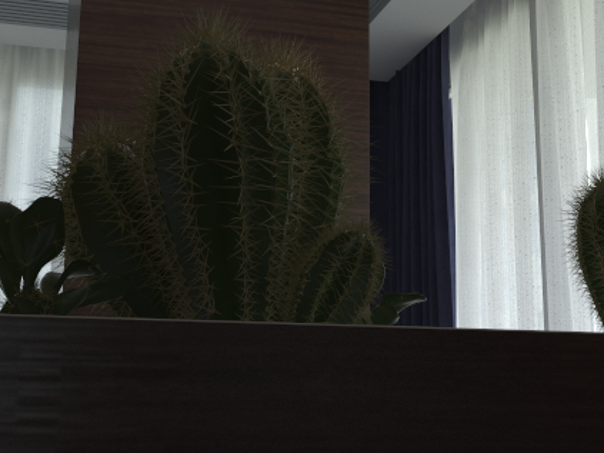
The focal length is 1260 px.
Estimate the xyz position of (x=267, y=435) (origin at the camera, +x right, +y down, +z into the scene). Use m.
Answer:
(-0.01, 0.09, 0.56)

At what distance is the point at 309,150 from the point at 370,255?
6 centimetres

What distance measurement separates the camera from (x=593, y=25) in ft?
12.2

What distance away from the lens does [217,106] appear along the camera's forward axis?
62 cm

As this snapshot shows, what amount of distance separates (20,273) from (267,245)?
12cm

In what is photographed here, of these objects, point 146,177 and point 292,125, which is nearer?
point 146,177

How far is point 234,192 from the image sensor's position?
60cm

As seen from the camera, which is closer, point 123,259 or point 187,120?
point 187,120

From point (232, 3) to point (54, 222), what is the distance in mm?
2902

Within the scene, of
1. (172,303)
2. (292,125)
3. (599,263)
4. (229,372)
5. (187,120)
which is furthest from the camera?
(599,263)

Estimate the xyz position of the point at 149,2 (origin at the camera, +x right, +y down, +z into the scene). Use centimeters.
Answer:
(-41, -60, 340)

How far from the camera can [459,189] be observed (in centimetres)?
459

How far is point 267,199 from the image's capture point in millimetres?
612

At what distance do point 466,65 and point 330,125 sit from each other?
159 inches

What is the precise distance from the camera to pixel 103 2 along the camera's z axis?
11.0ft

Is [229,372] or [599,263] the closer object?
[229,372]

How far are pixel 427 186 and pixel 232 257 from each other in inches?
165

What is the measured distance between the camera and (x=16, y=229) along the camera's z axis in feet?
2.04

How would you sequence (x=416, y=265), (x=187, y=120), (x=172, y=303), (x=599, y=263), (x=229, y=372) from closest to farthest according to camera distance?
(x=229, y=372) < (x=187, y=120) < (x=172, y=303) < (x=599, y=263) < (x=416, y=265)

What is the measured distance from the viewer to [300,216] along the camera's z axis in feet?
2.22

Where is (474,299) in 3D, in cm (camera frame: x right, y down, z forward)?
(62, 26, 451)

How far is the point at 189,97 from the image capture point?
0.61 metres

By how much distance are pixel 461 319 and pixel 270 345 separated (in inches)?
157
